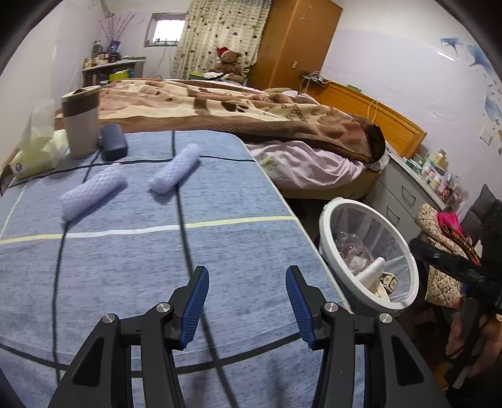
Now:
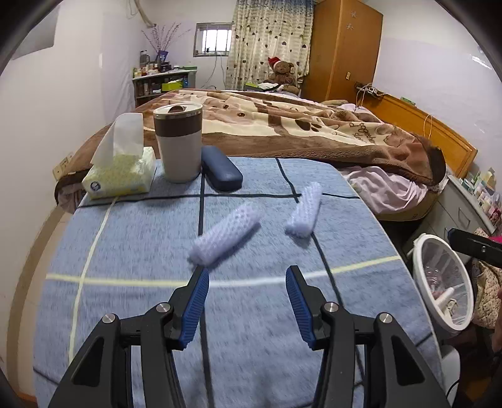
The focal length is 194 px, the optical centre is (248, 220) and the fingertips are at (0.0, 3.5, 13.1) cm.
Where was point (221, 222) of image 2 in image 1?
[86, 182]
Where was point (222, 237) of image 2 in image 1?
[82, 193]
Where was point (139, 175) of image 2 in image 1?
[47, 153]
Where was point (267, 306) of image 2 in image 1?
[107, 256]
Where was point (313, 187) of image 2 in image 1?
[188, 148]
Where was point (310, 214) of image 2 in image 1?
[174, 172]
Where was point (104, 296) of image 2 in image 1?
[7, 251]
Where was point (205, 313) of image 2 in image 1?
[60, 260]
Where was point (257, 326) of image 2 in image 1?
[94, 273]
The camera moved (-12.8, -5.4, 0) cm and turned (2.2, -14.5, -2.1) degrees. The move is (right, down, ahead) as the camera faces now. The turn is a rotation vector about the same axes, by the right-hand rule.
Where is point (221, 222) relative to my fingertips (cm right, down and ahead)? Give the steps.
Same point in image 1: (86, 182)
Lens distortion: too large to triangulate
Depth ≈ 24.0 cm
Right of the camera = (x − centre x) × depth / focal length = (221 − 248) × 24.0 / 194 = -3.3 cm
Down from the camera = (y − centre y) × depth / focal length = (222 − 220) × 24.0 / 194 = 0.2 cm
Offset = (right, down, depth) − fingertips = (-3.3, 0.2, 24.0) − (0.0, 3.5, 13.1) = (-3.3, -3.3, 10.9) cm
Between the fingers? no
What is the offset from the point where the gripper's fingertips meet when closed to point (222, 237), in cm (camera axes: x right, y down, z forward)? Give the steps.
Same point in image 1: (82, 193)
Lens distortion: too large to triangulate
Depth ≈ 22.6 cm
Right of the camera = (x − centre x) × depth / focal length = (222 − 248) × 22.6 / 194 = -3.0 cm
Down from the camera = (y − centre y) × depth / focal length = (237 − 220) × 22.6 / 194 = 2.0 cm
Offset = (right, down, depth) − fingertips = (-3.0, 2.0, 22.6) − (0.0, 3.5, 13.1) = (-3.0, -1.5, 9.5) cm
Between the fingers? no
